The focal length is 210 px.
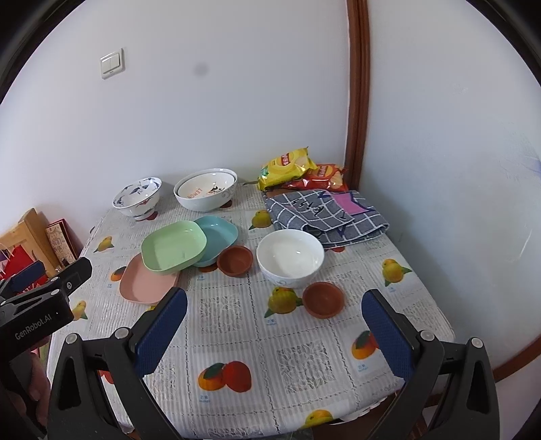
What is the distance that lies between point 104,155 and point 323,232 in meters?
0.767

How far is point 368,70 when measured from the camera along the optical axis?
1.606 ft

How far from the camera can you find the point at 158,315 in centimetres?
7.9

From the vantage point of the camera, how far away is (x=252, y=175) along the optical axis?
726 millimetres

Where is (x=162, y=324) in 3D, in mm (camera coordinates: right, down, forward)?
(-53, 44, 80)

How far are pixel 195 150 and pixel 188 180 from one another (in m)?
0.105

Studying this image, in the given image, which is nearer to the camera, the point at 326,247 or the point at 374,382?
the point at 374,382

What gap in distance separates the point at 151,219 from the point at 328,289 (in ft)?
1.769

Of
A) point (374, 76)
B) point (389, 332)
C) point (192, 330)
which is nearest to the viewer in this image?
point (389, 332)

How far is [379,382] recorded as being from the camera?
23.0cm

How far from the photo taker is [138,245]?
474mm

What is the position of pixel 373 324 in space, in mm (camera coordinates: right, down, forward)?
(53, 50, 94)

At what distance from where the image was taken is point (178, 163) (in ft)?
2.072

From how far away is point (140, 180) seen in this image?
1.983 feet

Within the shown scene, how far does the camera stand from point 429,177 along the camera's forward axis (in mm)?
419

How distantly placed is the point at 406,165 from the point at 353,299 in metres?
0.419

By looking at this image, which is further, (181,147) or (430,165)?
(181,147)

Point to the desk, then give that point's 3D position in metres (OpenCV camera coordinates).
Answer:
[304, 365], at (0.045, 0.206, 0.269)
